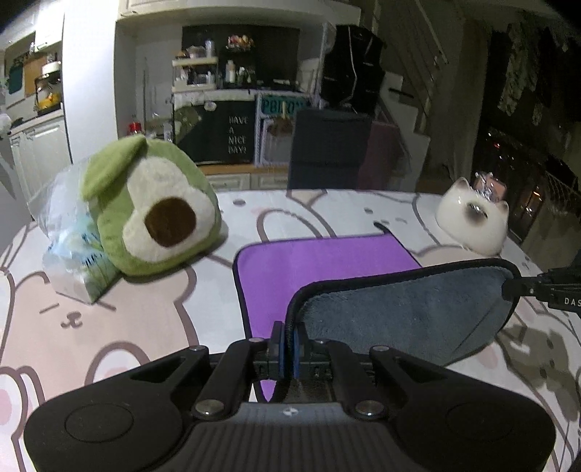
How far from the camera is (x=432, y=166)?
2.716 meters

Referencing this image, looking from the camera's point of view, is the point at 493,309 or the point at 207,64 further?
the point at 207,64

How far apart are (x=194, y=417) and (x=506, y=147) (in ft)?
10.510

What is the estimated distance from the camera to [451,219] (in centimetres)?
48.7

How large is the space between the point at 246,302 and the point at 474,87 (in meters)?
3.182

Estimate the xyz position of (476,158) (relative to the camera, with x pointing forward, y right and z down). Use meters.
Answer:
(2.335, 2.099, -1.192)

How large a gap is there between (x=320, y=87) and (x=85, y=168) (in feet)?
5.914

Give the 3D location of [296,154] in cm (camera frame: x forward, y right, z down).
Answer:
(109.6, 3.1, -47.4)

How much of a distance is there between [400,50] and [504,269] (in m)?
2.223

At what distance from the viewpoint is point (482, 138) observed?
2.182 metres

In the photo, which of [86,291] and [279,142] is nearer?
[86,291]

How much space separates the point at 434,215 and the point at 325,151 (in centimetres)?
70.6

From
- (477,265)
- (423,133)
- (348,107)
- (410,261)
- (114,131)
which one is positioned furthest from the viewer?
(423,133)

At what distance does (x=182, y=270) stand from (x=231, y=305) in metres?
0.093

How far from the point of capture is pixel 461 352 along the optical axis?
249mm

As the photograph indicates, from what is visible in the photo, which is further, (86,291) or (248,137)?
(248,137)

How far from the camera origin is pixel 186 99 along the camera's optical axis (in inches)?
61.12

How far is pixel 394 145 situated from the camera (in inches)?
72.28

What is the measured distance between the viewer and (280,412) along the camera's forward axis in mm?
60

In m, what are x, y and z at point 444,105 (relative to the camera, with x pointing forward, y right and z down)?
(2.197, 1.665, -1.717)

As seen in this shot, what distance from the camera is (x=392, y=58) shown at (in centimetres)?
153.3

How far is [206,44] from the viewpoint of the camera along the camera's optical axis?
1359 millimetres

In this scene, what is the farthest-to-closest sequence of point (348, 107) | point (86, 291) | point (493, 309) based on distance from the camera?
1. point (348, 107)
2. point (86, 291)
3. point (493, 309)
